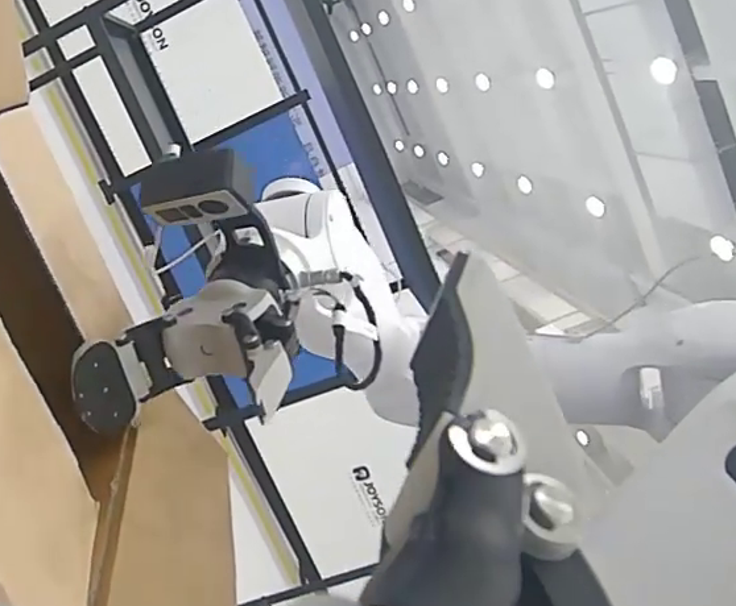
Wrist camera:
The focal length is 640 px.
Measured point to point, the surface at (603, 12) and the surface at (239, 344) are 5.39m apart.
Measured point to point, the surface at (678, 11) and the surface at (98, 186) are 3.91m apart.
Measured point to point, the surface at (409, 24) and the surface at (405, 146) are 1.18m apart.
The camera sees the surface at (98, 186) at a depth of 3.15m.
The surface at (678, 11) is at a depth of 4.65m.
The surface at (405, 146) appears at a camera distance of 6.71m.
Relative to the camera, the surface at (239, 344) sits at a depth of 0.38m.
